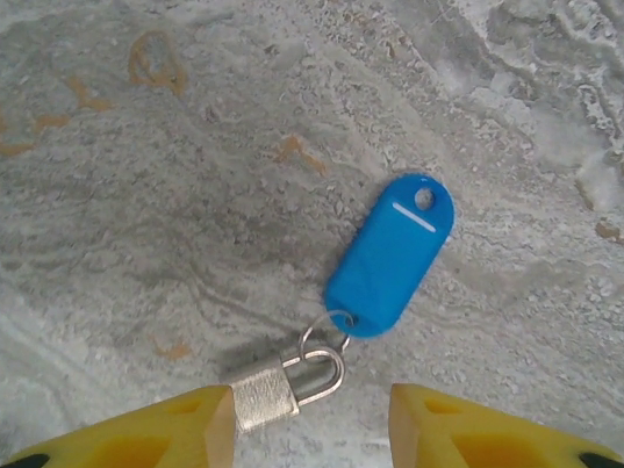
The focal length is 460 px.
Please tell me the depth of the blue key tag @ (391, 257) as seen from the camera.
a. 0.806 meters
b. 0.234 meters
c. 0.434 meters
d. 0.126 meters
d

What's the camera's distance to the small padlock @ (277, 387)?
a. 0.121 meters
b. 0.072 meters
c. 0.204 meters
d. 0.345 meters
a

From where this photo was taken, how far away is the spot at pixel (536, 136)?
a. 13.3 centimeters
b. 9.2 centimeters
a

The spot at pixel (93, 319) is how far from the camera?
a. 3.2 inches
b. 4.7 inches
b

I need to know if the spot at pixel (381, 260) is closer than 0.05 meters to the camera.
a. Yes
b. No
b

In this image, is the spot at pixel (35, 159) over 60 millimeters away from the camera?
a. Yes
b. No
a

